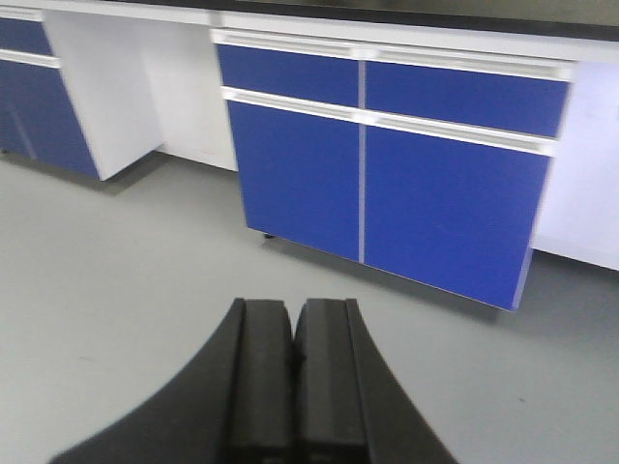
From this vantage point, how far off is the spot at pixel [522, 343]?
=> 3.8 feet
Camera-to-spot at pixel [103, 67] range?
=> 5.1 feet
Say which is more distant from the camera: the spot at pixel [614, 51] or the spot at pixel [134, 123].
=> the spot at pixel [134, 123]
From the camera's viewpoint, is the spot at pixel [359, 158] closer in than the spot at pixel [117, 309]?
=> yes
